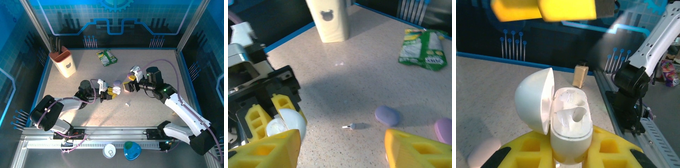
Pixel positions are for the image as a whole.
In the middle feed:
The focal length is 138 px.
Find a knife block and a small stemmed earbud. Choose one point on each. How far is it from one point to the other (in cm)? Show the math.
Knife block: pixel (329, 19), depth ≈ 49.9 cm
Small stemmed earbud: pixel (350, 126), depth ≈ 34.2 cm
Gap in the image plane ≈ 35.1 cm
Depth gap = 49.9 − 34.2 = 15.7 cm
Distance = √(gap in the image plane² + depth gap²) = √(35.1² + 15.7²) = 38.5 cm
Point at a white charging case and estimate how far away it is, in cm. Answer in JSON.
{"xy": [284, 125], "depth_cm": 14.8}
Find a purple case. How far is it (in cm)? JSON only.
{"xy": [387, 115], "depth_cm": 32.7}
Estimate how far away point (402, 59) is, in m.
0.445
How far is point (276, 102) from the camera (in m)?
0.171
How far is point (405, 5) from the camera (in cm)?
56.4
